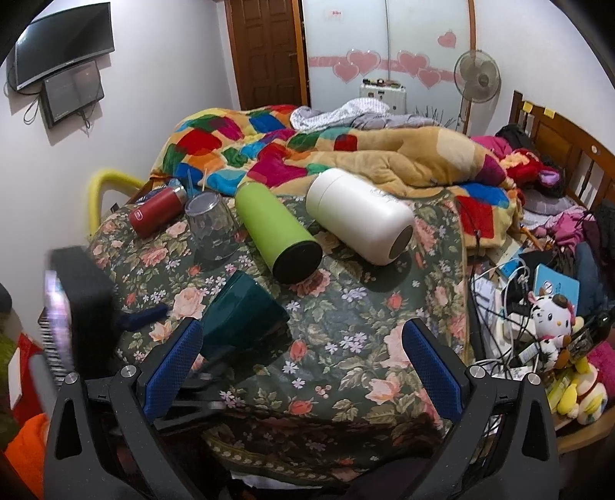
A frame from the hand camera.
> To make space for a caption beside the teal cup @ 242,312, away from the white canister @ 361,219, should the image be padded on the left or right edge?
left
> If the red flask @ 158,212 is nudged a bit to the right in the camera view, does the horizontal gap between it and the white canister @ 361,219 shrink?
yes
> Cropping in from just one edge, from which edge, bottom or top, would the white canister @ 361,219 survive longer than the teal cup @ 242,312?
bottom
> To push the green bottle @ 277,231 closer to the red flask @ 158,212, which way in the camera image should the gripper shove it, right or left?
left
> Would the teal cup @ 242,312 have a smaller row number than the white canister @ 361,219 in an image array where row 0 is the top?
no
